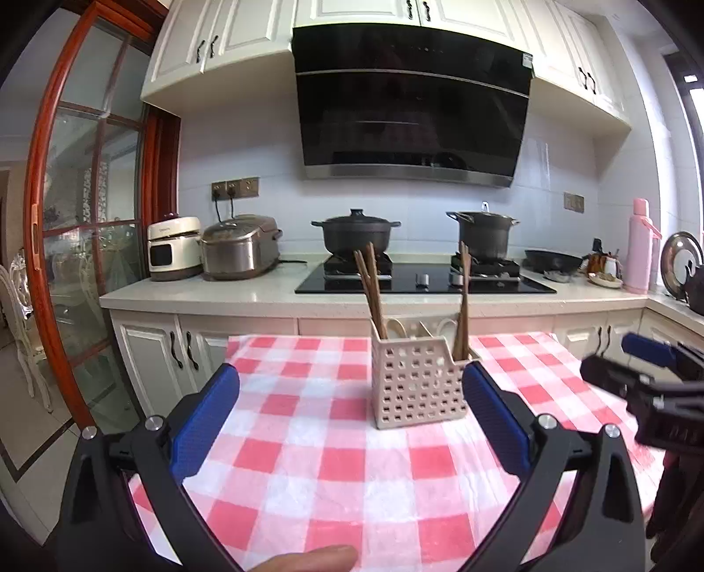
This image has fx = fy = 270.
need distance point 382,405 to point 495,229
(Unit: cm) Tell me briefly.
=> It's about 72.4cm.
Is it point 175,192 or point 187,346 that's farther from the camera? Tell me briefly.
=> Point 175,192 is the farther one.
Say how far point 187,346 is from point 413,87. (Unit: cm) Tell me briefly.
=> Best guess: 115.2cm.
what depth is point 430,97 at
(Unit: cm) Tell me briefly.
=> Its depth is about 77.9cm.
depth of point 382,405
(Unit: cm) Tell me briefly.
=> Approximately 33.8cm.
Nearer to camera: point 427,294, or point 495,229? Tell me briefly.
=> Pretty sure it's point 427,294.
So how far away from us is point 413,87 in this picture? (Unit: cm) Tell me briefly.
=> 75.9cm or so.
